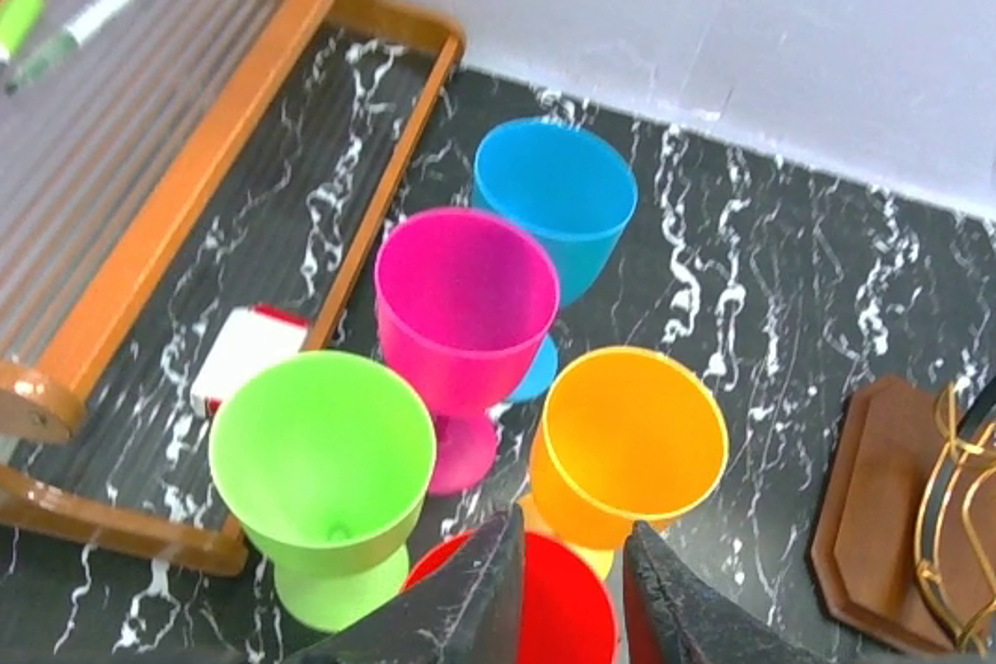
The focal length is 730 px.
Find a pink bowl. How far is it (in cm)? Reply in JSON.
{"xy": [467, 280], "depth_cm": 37.8}
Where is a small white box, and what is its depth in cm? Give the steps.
Location: (260, 336)
Endpoints: (192, 384), (289, 314)
Span in the image = √((289 - 192)² + (384 - 314)²) = 120 px
Actual span ≈ 7.3 cm
Distance = focal length × actual span / span in the image = 730 × 7.3 / 120 = 44.4 cm
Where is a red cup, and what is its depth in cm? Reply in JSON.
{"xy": [569, 625], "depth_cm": 29.6}
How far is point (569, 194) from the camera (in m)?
0.414
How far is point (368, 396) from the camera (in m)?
0.311
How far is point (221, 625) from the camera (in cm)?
39.3
